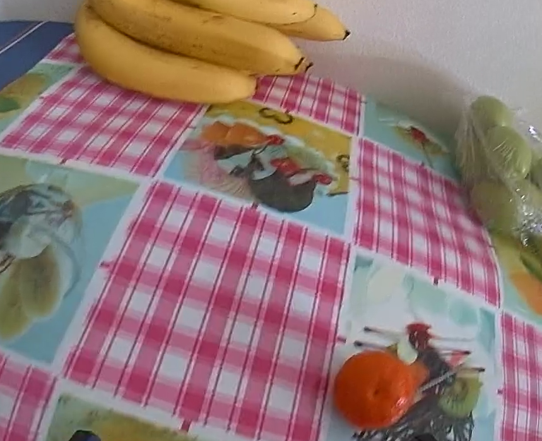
How much distance separates the camera from the loose orange at (375, 388) in cm?
15 cm
Does pixel (389, 309) lie farther from the camera than pixel (43, 263)? Write 1 for yes and 0 for no.
1
Along the viewing direction, how far away is pixel (368, 369) in cm?
16 cm
